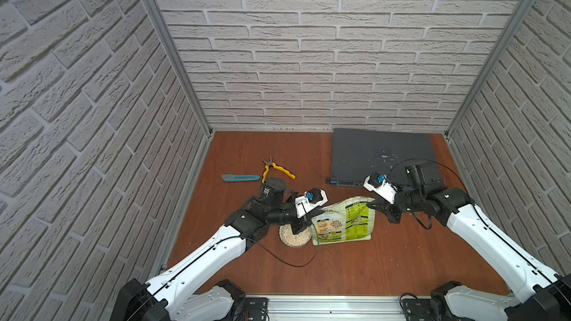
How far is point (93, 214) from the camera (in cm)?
62.8
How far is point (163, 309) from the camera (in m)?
0.398
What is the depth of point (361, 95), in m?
1.119
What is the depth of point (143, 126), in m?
0.808
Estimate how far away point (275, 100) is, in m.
1.141
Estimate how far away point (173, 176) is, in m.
0.989
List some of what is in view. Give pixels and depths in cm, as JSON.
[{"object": "teal handled tool", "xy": [226, 177], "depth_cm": 104.7}]
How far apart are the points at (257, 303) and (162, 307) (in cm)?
42.3
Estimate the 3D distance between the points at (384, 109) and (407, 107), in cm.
10.4
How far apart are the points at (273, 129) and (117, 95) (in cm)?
66.0
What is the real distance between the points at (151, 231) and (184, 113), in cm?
48.5
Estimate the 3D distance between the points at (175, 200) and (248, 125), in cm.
45.9
